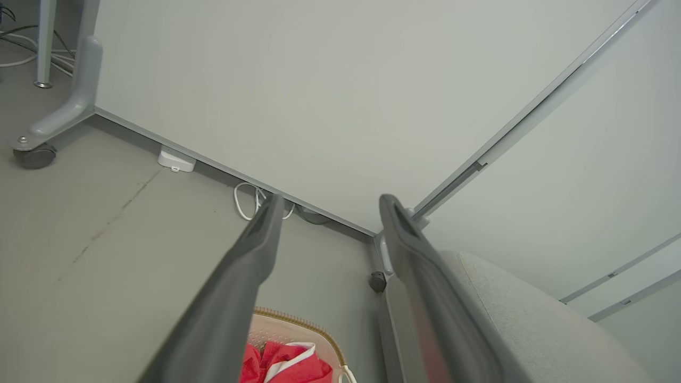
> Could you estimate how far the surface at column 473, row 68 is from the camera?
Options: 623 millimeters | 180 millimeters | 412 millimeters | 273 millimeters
623 millimeters
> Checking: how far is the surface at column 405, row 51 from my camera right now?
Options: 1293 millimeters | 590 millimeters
590 millimeters
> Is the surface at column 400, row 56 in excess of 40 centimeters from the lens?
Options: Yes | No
Yes
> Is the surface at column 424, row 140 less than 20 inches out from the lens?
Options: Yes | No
No
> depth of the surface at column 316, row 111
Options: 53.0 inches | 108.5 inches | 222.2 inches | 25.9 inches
25.9 inches
